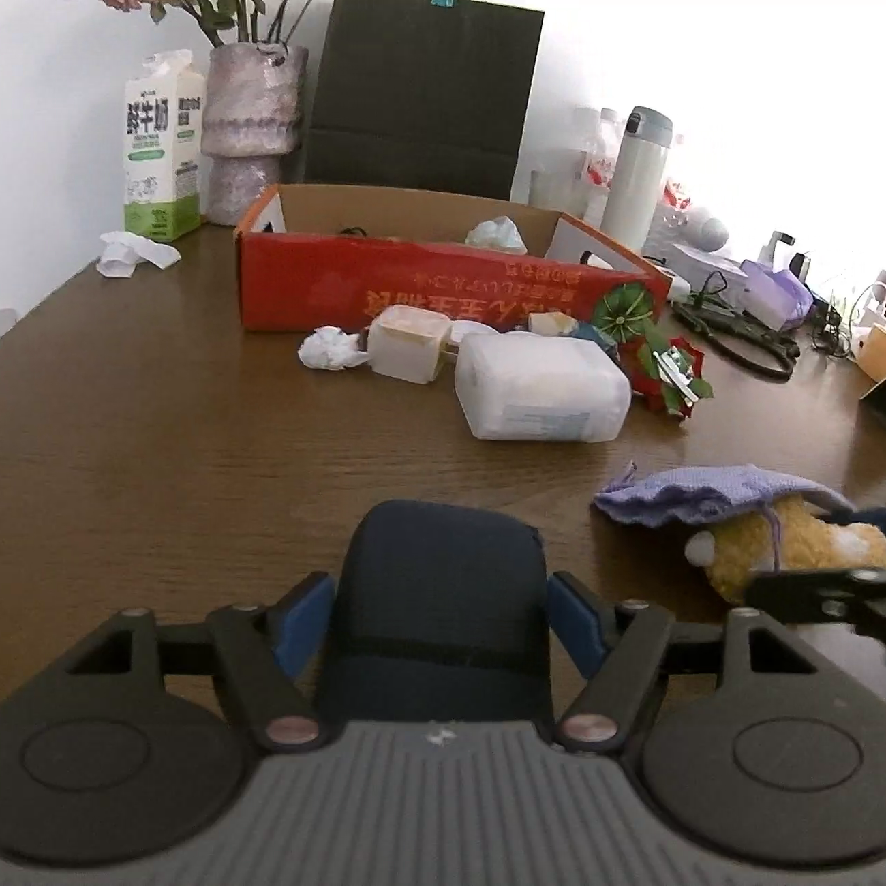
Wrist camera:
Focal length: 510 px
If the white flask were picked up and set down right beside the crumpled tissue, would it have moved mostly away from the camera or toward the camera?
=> toward the camera
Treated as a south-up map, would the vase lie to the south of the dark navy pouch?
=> yes
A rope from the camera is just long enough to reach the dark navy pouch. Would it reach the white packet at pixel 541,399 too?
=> no
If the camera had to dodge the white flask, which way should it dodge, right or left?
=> left
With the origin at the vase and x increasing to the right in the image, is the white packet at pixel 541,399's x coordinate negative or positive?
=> positive
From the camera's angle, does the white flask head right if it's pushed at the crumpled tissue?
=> no
